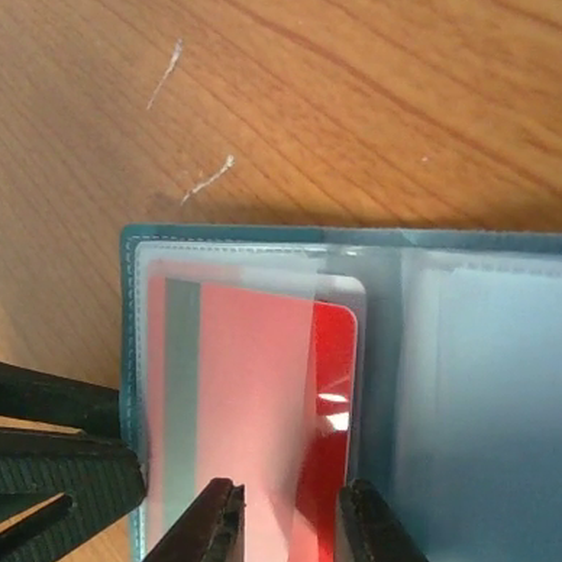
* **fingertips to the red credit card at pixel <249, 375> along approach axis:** 2.3 centimetres
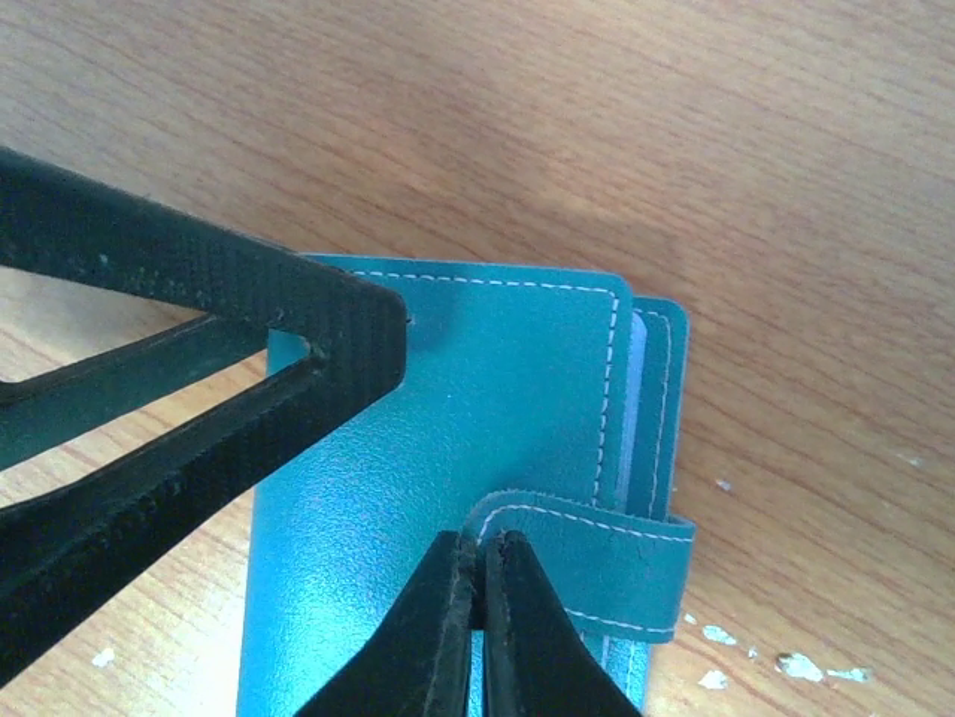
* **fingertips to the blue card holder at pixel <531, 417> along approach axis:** 1.6 centimetres
